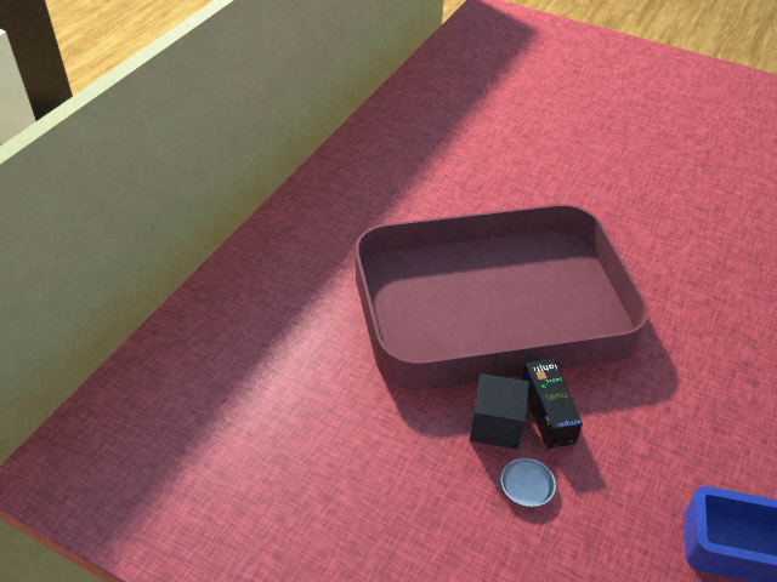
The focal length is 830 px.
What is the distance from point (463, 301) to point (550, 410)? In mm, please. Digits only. 196
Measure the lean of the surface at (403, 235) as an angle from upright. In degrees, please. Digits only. 0
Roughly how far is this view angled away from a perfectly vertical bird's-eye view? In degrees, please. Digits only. 44
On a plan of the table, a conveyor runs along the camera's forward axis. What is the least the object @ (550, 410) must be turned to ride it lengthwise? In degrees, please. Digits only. 14
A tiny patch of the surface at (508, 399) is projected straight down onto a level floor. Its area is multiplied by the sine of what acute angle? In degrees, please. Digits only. 90
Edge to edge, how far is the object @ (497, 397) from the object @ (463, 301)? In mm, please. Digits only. 26
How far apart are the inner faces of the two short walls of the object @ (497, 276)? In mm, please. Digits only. 298
